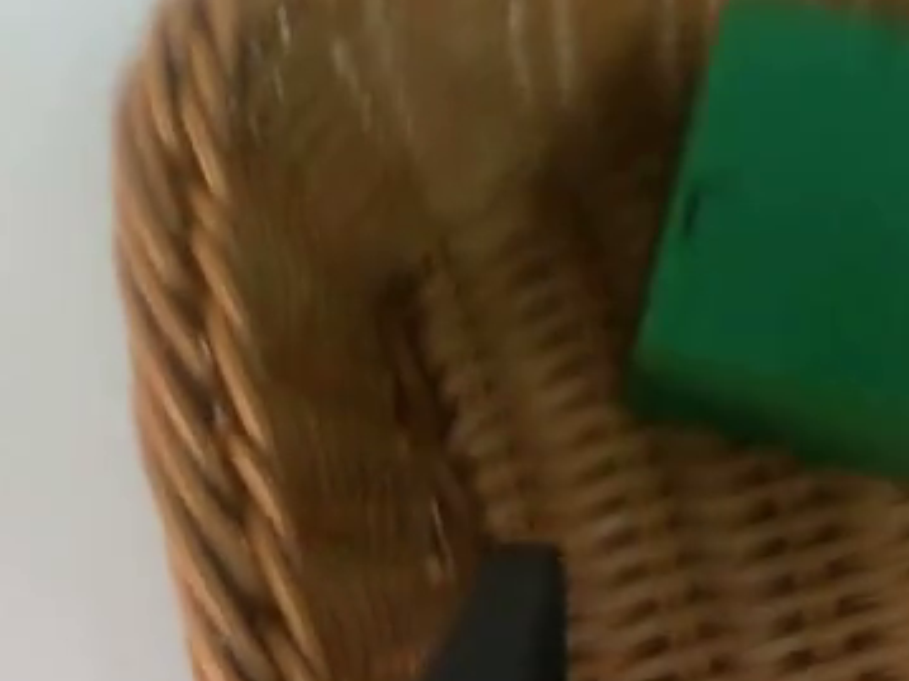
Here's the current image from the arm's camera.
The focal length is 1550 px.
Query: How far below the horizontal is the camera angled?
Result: 80°
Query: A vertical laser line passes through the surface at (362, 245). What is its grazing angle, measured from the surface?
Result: 17°
